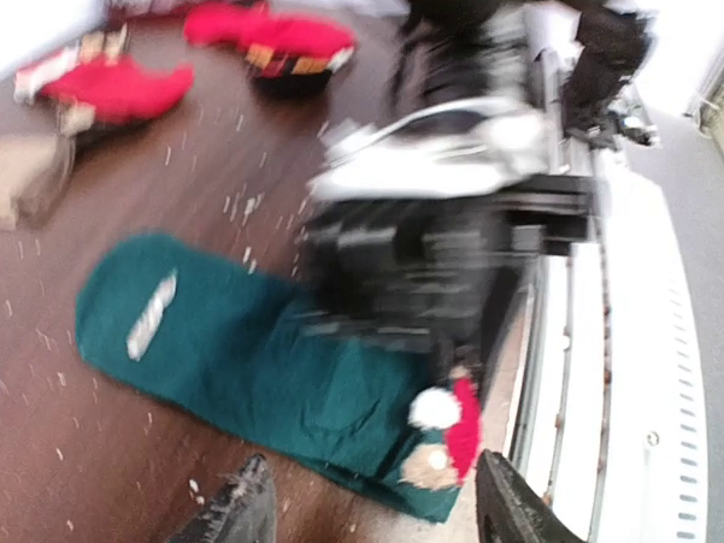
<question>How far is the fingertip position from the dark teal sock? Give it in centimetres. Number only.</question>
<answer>10.5</answer>
